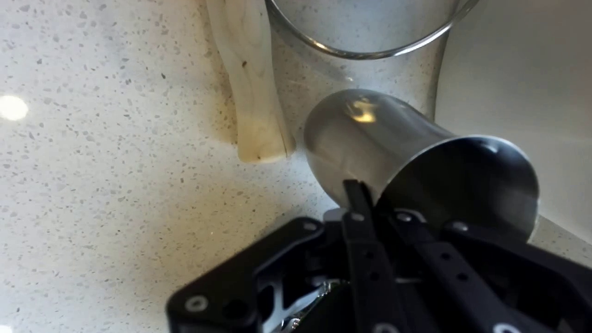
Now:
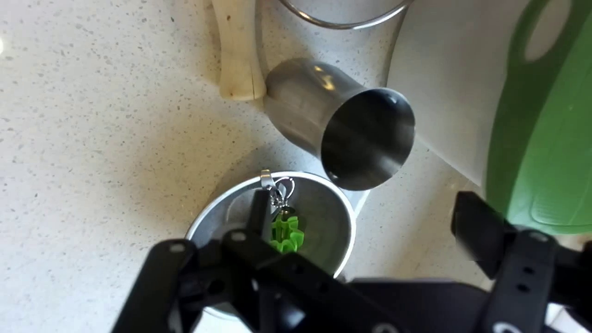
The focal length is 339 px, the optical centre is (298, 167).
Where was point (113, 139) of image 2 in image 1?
[105, 230]
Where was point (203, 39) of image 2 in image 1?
[203, 94]
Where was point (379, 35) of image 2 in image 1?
[418, 58]
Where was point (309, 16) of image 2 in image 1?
[331, 49]
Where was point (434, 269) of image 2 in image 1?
hidden
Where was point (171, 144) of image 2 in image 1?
[178, 225]
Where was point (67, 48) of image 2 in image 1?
[36, 129]
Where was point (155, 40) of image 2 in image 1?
[145, 104]
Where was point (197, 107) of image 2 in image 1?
[205, 175]
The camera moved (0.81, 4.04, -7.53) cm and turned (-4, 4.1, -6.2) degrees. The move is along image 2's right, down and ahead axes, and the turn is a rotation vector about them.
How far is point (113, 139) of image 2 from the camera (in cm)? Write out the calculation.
Same point in image 1: (105, 230)
Lens distortion: small
Without the rotation = (105, 230) rotated by (4, -4.1, 6.2) degrees = (69, 185)
Parallax in y = 185 − 139 = 46 px
Pixels from centre = 185 − 167 = 18 px
Depth = (focal length × move down − pixels from centre × move ahead) / parallax = (339 × 4.04 − 18 × (-7.53)) / 46 = (1369.56 − (-135.54)) / 46 = 1505.1 / 46 = 32.7 cm
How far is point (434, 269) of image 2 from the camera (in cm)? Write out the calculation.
Same point in image 1: hidden, so can't triangulate
Depth by eye ≈ 63.0 cm
